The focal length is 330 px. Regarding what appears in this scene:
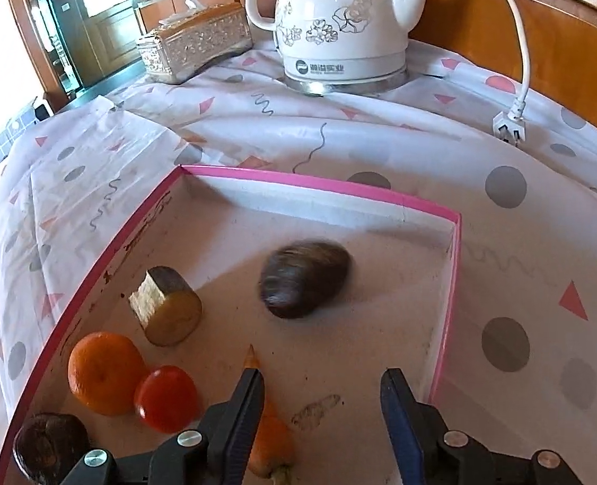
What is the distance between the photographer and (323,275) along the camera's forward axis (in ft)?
0.474

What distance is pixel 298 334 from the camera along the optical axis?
5.90 inches

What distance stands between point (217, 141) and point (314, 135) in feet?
0.304

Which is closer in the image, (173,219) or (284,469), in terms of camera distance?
(284,469)

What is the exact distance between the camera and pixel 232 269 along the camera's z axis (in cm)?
18.0

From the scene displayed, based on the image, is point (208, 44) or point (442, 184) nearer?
point (442, 184)

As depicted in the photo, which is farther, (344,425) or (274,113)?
(274,113)

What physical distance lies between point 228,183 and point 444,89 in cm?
26.7

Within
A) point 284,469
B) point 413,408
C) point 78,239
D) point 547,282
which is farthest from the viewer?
point 78,239

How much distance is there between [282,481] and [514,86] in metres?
0.391

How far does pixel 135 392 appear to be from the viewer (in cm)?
11.8

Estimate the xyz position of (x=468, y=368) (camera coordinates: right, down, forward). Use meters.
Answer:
(0.079, 0.057, 0.128)

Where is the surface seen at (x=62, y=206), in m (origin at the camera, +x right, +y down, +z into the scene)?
(-0.246, -0.047, 0.276)

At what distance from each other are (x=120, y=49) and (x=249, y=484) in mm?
4264

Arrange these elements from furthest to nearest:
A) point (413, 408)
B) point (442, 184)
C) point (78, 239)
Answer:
point (78, 239)
point (442, 184)
point (413, 408)

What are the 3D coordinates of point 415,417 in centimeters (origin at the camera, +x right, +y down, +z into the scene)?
(3.1, 4.6, 7.4)

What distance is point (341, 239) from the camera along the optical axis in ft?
0.600

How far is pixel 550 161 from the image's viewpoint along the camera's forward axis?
222 mm

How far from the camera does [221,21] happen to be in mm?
429

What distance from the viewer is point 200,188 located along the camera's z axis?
21.6cm

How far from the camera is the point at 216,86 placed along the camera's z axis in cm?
37.8

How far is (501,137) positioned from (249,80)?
0.303 meters

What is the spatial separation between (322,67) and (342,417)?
31.6 cm
